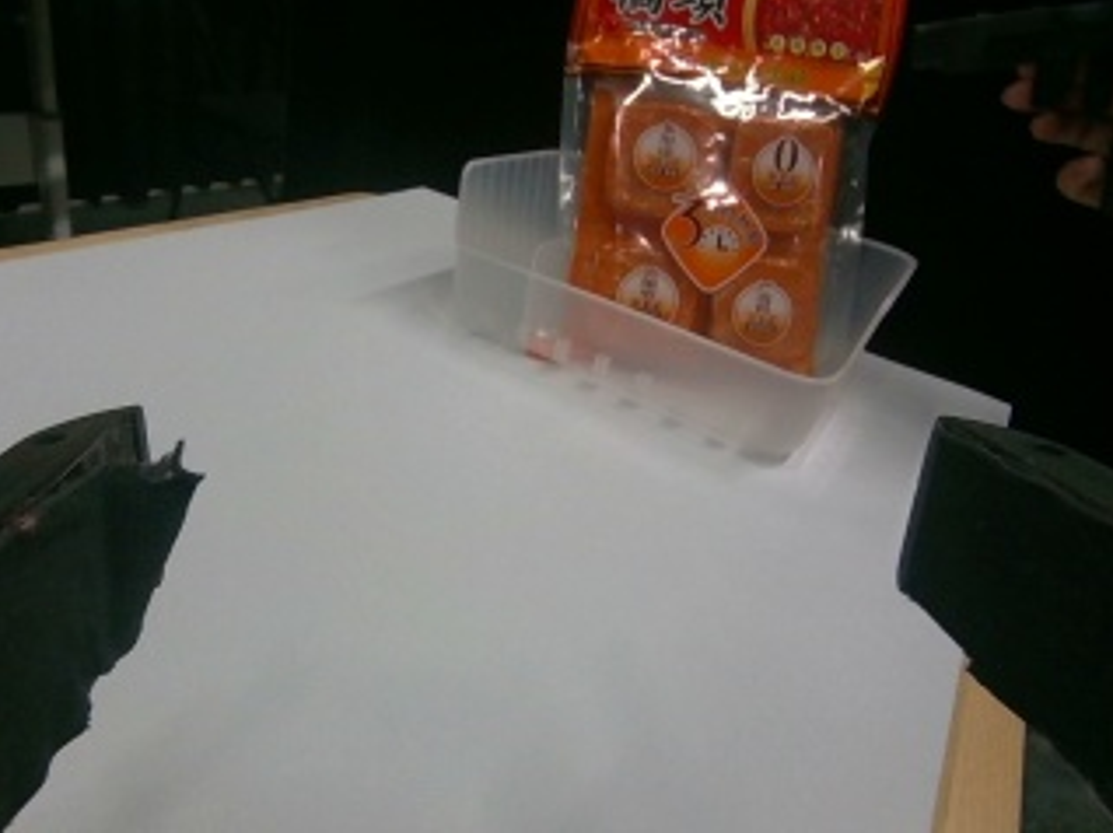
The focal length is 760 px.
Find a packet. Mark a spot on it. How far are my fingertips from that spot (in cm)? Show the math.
Where the fingertips would meet: at (523, 463), depth ≈ 11.4 cm
Packet: at (722, 85), depth ≈ 39.4 cm
Forward = object depth - fingertip depth = 39.4 - 11.4 = 28.0 cm
Right of the fingertips ≈ 12.8 cm
Down from the fingertips ≈ -17.9 cm
Total distance = √(forward² + right² + down²) = √(28.0² + 12.8² + (-17.9)²) = 35.6 cm
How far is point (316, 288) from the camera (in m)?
0.477
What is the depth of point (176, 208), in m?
2.449
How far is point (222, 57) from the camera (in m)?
2.392
